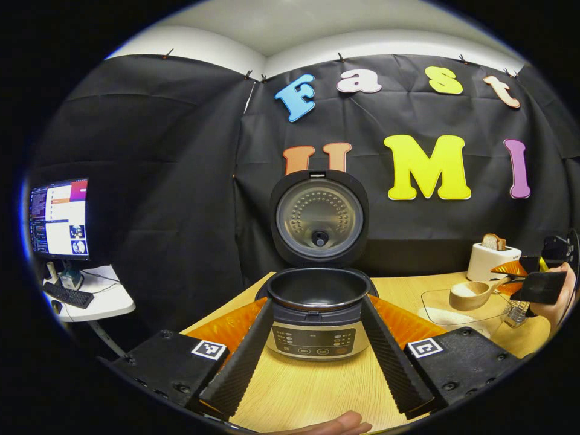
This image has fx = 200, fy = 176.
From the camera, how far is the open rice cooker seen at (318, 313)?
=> Around 24.2 cm
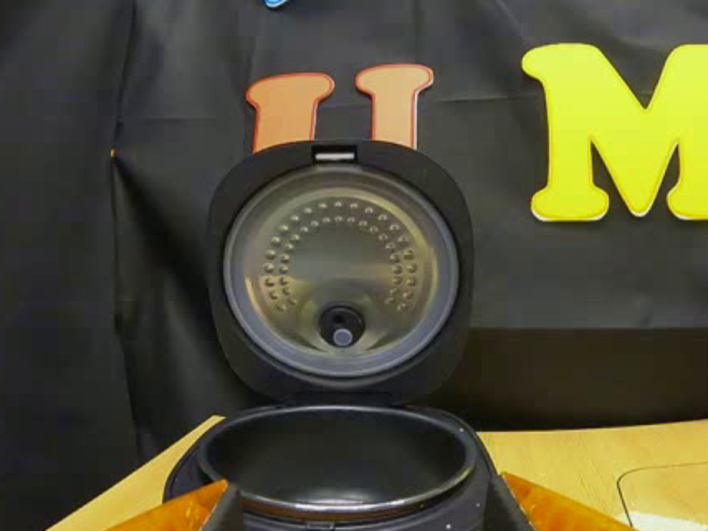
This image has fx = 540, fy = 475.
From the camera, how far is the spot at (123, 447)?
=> Around 88.3 cm
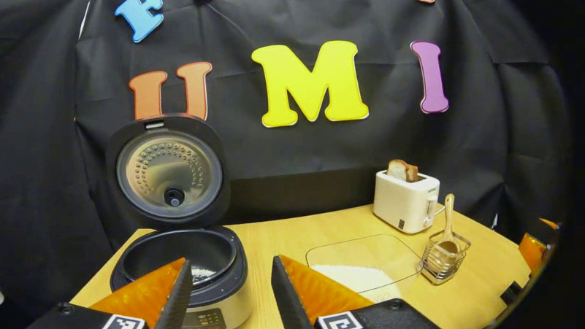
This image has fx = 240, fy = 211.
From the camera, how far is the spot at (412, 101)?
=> Around 67.2 cm
